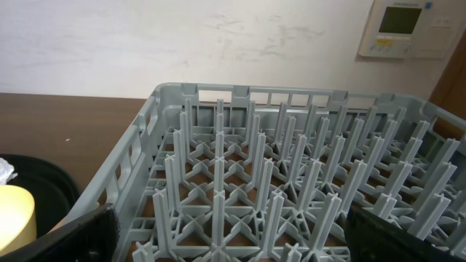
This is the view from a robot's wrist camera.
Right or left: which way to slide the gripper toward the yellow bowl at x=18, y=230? left
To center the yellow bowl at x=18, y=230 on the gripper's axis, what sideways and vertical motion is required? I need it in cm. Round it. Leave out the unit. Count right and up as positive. -20, -10
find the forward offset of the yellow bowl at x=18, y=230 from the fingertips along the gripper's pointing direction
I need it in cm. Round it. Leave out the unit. 8
